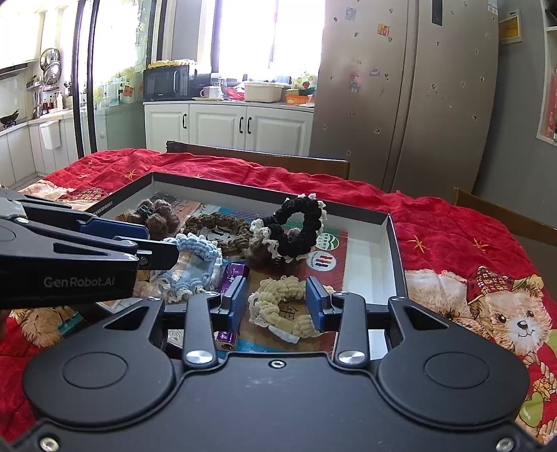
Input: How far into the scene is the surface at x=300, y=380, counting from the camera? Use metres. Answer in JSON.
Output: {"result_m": 0.049}
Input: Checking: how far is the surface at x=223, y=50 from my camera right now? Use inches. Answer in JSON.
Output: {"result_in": 72.6}
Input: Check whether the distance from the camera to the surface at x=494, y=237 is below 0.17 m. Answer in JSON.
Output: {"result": false}
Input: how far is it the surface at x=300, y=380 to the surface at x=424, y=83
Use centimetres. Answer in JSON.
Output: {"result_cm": 130.1}
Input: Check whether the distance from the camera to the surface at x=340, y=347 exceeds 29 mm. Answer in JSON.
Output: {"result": true}
